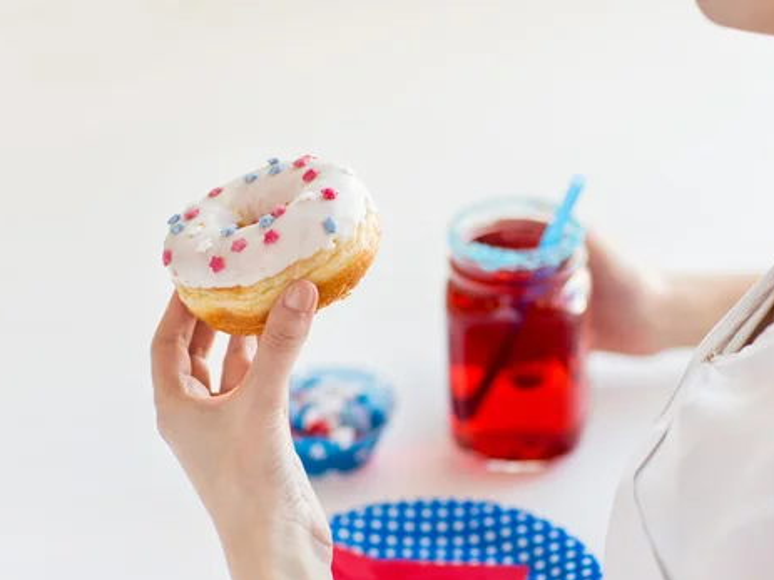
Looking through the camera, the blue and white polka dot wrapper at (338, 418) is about 45.1 inches away.
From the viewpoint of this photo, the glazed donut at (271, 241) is 38.0 inches away.
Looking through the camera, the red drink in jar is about 44.3 inches away.
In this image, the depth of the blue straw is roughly 44.7 inches.
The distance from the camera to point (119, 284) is 51.1 inches.
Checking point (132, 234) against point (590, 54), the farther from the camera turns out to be point (590, 54).
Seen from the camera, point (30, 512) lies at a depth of 44.1 inches.
